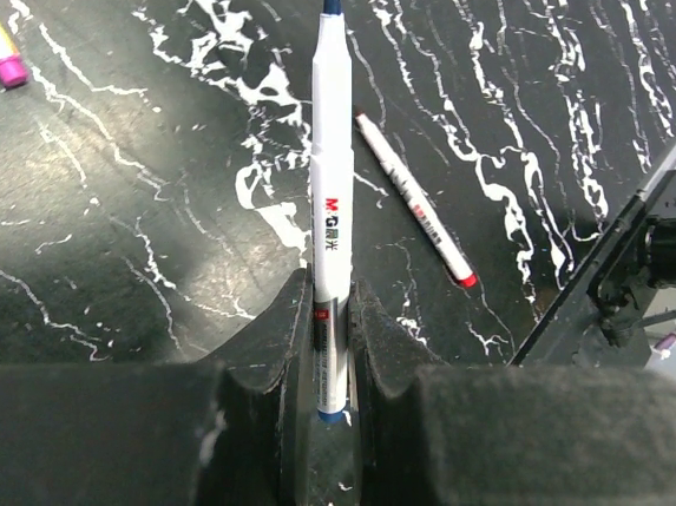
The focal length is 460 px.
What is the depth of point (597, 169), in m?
0.394
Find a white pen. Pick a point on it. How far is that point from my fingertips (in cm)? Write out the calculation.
Where the fingertips would meet: pixel (331, 284), depth: about 14.9 cm
White pen: pixel (396, 170), depth: about 26.4 cm
Forward = object depth - fingertip depth = 26.4 - 14.9 = 11.5 cm
Right of the fingertips: about 3.6 cm
Down from the fingertips: about -5.0 cm
Total distance = sqrt(forward^2 + right^2 + down^2) = sqrt(11.5^2 + 3.6^2 + (-5.0)^2) = 13.0 cm
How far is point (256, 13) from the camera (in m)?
0.229
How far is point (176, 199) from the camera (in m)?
0.205
